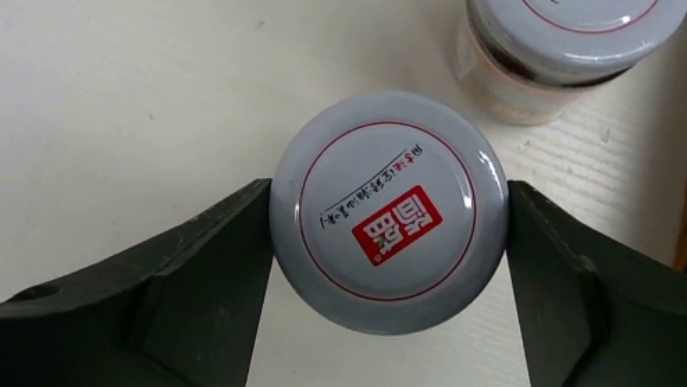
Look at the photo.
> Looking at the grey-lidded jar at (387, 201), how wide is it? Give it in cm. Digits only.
5.9
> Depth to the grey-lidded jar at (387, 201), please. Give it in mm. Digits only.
132
